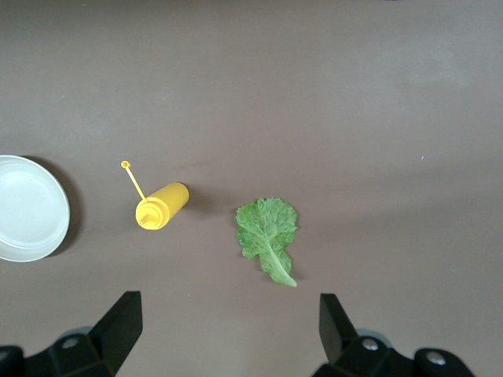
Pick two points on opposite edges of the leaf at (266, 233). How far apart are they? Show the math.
Physical size ≈ 13.7 cm
Opposite edges: (266, 198), (266, 272)
Size in pixels = 272 - 198 = 74 px
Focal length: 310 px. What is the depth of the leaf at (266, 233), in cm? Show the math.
Depth = focal length · physical size / size in pixels = 310 · 13.7 / 74 = 57.4 cm
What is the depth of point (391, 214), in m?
0.565
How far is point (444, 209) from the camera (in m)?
0.563
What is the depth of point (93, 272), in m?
0.590
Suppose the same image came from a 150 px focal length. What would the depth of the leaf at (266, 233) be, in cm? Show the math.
Depth = focal length · physical size / size in pixels = 150 · 13.7 / 74 = 27.8 cm
